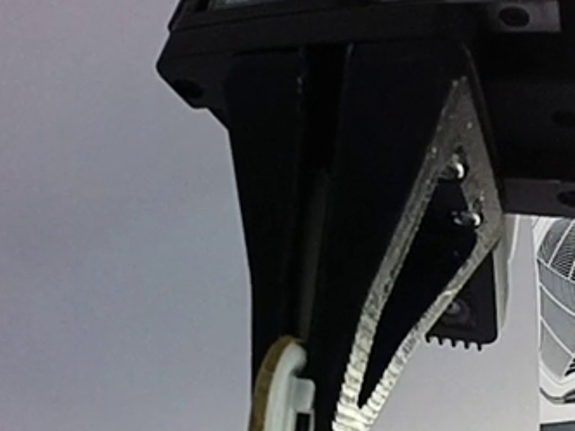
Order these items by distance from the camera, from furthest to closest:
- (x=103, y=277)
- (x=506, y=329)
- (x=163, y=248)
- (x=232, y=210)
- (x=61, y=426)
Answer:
(x=506, y=329) → (x=232, y=210) → (x=163, y=248) → (x=103, y=277) → (x=61, y=426)

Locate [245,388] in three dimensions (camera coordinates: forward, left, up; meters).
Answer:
(0.607, 0.044, -0.181)

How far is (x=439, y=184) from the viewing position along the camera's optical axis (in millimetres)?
120

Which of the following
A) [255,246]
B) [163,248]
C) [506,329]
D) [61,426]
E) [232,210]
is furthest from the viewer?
[506,329]

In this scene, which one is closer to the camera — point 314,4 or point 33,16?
point 314,4

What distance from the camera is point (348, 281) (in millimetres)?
102

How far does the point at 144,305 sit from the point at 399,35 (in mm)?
527

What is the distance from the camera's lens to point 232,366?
608 mm

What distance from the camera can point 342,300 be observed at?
10.2cm

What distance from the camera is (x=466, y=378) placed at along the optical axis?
28.82 inches

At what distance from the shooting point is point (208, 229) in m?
0.65

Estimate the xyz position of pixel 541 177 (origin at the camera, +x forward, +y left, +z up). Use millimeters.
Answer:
(133, -60, 10)

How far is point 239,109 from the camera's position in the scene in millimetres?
116

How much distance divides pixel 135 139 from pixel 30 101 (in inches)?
4.95

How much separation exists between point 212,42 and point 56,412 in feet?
1.60

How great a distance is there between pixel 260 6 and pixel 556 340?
227.3 cm

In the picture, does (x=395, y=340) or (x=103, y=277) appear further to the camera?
(x=103, y=277)

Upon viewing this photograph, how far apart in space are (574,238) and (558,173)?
225.6 centimetres

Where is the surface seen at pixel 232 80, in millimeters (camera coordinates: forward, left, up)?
(118, 11, 27)

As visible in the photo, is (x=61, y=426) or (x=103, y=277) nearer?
(x=61, y=426)

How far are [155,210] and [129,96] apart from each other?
14.1 cm

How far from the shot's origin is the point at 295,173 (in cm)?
10.9

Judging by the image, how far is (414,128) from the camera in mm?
98
